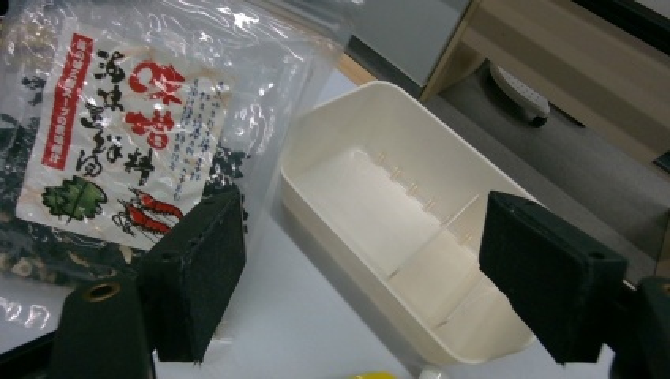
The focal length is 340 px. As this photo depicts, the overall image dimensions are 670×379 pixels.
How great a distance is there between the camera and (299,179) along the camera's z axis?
34.6 cm

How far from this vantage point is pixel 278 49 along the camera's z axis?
0.213 metres

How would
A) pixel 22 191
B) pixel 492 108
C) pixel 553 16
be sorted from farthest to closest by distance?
pixel 492 108 > pixel 553 16 > pixel 22 191

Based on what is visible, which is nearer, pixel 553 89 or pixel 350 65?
pixel 350 65

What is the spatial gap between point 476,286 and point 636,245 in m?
1.469

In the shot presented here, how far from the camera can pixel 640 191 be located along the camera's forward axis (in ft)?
5.147

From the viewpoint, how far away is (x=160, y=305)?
0.064 meters

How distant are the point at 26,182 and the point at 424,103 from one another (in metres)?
1.548

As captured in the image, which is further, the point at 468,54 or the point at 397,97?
the point at 468,54

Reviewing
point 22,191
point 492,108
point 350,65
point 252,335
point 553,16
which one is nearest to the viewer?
point 22,191

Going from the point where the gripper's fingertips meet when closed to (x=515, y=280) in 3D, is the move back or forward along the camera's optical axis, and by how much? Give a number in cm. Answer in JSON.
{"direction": "back", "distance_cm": 3.1}

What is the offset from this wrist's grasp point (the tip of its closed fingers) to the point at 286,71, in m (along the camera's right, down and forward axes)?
(-0.039, -0.081, 0.105)

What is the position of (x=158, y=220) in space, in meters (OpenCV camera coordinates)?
(-0.108, 0.019, 0.210)

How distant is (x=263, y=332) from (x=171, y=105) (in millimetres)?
173

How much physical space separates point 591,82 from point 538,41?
22.0cm

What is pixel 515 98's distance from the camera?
1659mm

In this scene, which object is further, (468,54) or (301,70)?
(468,54)

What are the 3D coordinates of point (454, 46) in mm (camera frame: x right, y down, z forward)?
(475, -565, 1355)

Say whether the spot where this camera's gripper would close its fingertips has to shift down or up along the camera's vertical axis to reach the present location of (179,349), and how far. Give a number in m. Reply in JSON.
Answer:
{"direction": "down", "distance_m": 0.025}

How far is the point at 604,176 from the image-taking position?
1.574 metres

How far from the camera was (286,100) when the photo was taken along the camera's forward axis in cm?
22.1

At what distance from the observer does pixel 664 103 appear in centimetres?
101.6

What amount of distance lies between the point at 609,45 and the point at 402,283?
119.2 cm

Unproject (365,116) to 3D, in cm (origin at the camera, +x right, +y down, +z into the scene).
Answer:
(3.3, -7.6, 35.7)

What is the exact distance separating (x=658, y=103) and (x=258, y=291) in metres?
1.321

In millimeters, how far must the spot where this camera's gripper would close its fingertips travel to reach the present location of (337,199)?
235

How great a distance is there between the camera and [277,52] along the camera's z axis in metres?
0.214
